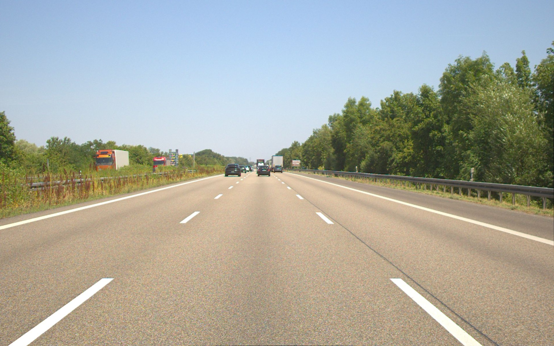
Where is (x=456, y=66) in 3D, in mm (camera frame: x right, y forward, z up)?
(10367, 56697, 5885)

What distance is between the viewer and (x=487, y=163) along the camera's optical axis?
4908cm

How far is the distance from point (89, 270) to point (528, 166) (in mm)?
34346

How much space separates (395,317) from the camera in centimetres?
1010

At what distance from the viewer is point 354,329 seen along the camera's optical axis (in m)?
9.33

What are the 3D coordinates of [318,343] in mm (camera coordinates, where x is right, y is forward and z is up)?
(378, 8538, -1497)

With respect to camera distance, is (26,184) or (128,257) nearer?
(128,257)

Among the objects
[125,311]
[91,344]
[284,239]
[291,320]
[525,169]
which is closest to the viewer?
[91,344]

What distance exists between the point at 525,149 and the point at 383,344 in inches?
1519

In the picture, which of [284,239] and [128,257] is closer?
[128,257]

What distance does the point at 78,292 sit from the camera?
11.8 metres

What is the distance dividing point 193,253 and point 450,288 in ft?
18.8

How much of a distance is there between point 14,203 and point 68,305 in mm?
19436

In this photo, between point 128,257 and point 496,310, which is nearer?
point 496,310

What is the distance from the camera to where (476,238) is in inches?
817

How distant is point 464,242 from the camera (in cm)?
1973

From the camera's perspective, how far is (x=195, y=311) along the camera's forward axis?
10342 mm

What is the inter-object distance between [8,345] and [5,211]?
19837mm

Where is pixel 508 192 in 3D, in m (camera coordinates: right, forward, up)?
(8.87, 37.59, -0.86)

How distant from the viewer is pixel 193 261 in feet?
50.8

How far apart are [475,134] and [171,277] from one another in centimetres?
4486

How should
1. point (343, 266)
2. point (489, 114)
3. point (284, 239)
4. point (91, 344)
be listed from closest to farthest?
point (91, 344)
point (343, 266)
point (284, 239)
point (489, 114)

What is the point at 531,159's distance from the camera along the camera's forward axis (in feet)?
149
